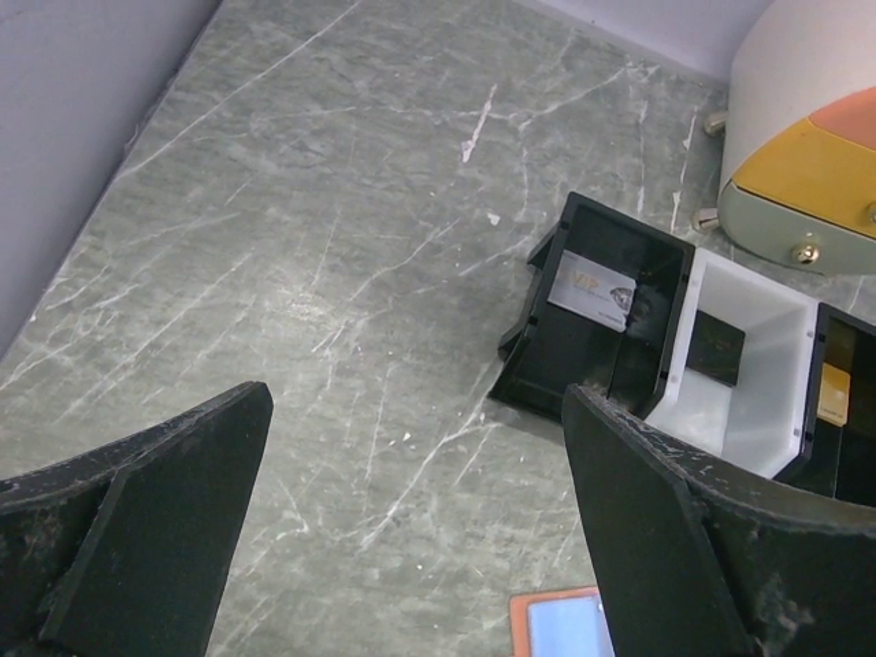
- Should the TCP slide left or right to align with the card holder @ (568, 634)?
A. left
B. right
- B.
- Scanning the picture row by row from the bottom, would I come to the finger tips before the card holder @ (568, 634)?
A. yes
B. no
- B.
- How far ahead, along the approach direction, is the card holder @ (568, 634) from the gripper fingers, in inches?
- 0.3in.
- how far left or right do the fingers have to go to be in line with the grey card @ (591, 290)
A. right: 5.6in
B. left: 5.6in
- A.
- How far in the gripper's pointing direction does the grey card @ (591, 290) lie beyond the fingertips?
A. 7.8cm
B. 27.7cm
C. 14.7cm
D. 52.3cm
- B.
